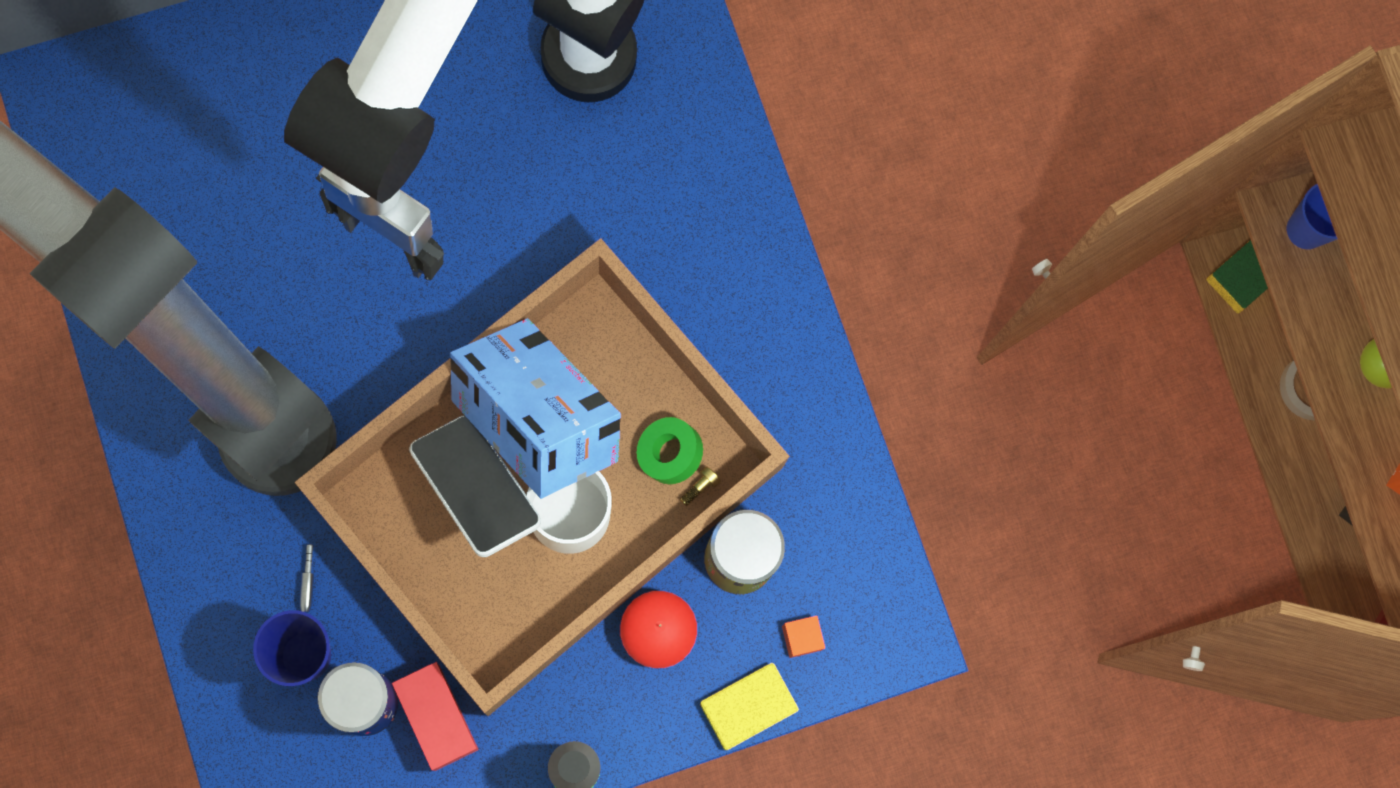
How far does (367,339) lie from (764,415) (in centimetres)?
42.9

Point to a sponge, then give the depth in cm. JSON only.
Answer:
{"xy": [748, 706], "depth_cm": 199.1}

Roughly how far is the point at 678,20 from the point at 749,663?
28.01 inches

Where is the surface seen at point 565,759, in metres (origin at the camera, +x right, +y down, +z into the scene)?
(-0.127, 0.345, 1.847)

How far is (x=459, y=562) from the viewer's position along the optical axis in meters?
2.026

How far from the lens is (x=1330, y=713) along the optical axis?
2.800 meters

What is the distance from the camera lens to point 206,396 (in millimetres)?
1775

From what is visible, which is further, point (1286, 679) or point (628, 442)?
point (1286, 679)

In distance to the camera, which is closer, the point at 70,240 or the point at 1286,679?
the point at 70,240

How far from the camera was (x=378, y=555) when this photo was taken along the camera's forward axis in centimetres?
202.2

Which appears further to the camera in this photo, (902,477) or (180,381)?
(902,477)

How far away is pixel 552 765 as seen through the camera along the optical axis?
187.9 centimetres

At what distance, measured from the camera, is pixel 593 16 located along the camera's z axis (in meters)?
1.964

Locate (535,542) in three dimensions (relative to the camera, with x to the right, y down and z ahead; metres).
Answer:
(-0.171, 0.155, 2.035)

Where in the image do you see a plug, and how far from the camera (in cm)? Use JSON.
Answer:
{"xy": [307, 582], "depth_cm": 200.3}

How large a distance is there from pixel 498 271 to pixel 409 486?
0.821ft

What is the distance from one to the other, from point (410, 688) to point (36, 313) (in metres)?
1.226

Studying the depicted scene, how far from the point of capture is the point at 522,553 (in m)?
2.032

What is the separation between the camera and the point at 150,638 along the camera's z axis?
279.1cm
